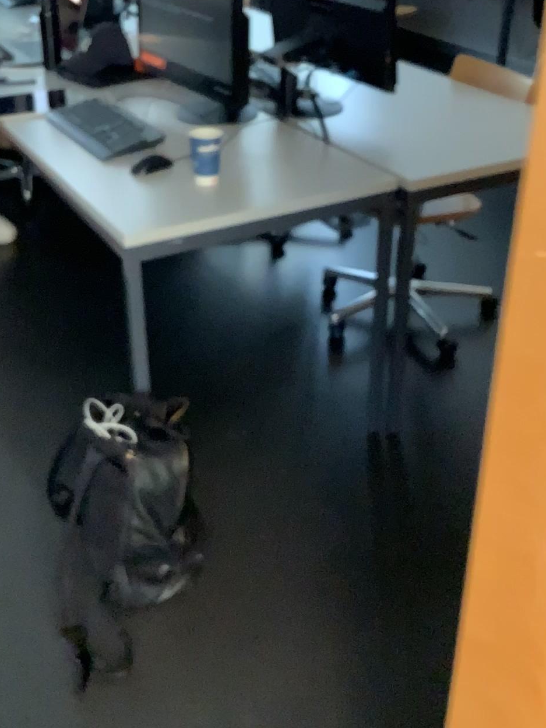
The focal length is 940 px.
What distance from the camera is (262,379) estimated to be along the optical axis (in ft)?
9.34

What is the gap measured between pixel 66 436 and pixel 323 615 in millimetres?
685

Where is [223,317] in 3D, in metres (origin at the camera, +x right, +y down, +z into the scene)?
(-0.17, -0.16, 3.17)

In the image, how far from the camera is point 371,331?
99.5 inches

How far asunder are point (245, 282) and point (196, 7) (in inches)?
43.0

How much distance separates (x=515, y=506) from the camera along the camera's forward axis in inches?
31.4

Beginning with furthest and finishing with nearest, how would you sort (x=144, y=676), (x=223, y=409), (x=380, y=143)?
(x=223, y=409)
(x=380, y=143)
(x=144, y=676)

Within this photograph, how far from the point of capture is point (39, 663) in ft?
6.31

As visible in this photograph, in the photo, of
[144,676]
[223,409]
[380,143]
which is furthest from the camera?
[223,409]

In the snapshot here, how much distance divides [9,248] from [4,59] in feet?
2.48

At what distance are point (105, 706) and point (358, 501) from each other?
813mm

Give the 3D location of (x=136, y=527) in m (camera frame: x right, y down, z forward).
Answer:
(-0.28, 0.34, 1.97)

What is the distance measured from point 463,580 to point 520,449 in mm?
192

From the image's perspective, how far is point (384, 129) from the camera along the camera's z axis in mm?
2580

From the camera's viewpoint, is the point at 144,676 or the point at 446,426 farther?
the point at 446,426

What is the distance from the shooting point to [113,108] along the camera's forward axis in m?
2.72

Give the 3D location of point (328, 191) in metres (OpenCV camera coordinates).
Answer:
(0.13, -0.41, 2.23)

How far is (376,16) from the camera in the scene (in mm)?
2590

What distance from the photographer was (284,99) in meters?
2.64

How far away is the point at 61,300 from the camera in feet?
10.8

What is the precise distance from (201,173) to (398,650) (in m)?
1.16

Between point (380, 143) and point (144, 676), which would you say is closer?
point (144, 676)
